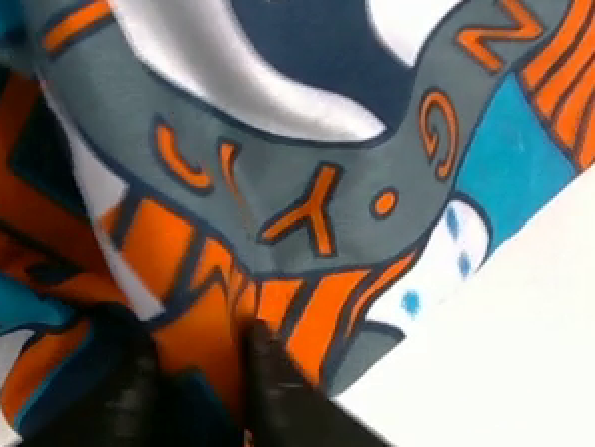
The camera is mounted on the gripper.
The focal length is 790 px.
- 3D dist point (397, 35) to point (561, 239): 14.3 centimeters
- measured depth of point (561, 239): 28.7 centimeters
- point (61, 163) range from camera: 13.2 centimeters
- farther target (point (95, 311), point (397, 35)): point (397, 35)
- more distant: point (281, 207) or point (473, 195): point (473, 195)
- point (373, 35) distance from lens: 16.5 centimeters
